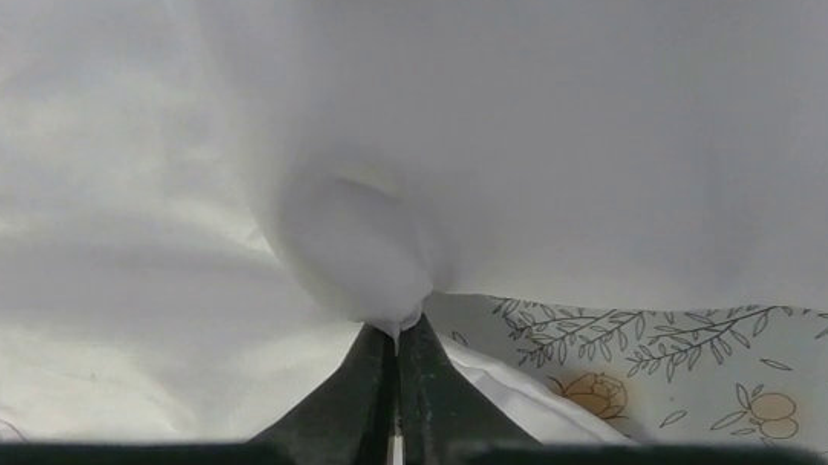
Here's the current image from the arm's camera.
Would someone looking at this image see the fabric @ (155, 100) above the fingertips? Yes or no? Yes
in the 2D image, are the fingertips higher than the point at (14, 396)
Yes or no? Yes
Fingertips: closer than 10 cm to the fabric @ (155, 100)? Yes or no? Yes
